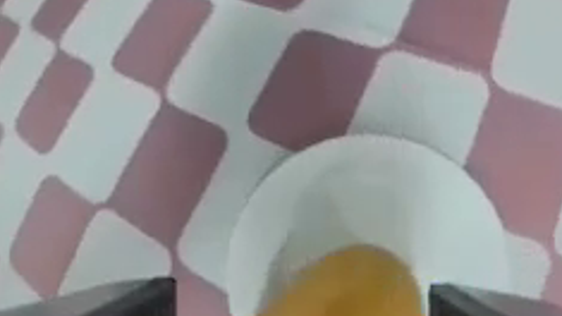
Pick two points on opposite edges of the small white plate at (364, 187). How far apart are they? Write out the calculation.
Physical size ≈ 15.4 cm
Edges: (227, 252), (491, 201)
Size in the image = √((491 − 227)² + (252 − 201)²) = 269 px
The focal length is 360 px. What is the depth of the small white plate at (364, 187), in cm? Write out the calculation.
Depth = focal length × physical size ÷ size in the image = 360 × 15.4 ÷ 269 = 20.6 cm
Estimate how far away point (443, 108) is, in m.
0.214
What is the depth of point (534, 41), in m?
0.217
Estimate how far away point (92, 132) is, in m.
0.255
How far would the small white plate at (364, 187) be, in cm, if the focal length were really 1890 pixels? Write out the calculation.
Depth = focal length × physical size ÷ size in the image = 1890 × 15.4 ÷ 269 = 108.2 cm
